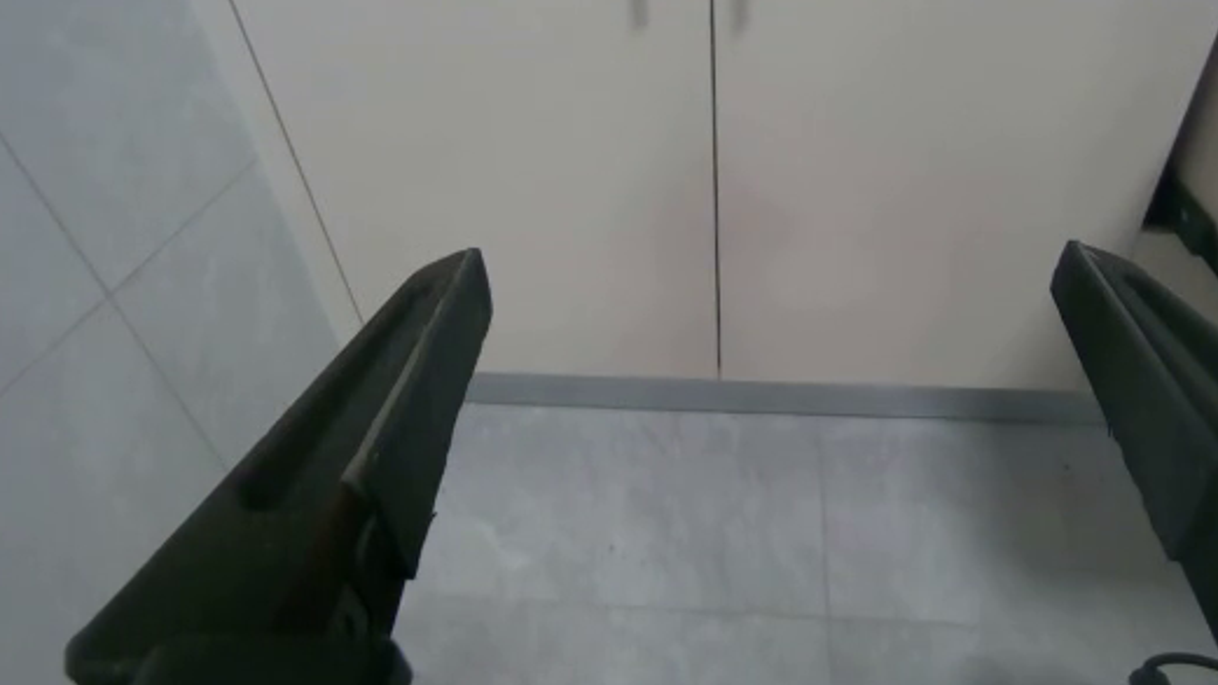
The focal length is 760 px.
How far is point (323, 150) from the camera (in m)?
0.73
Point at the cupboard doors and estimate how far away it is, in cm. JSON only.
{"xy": [910, 111], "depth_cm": 69.5}
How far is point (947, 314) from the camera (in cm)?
85.4
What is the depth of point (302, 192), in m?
0.76
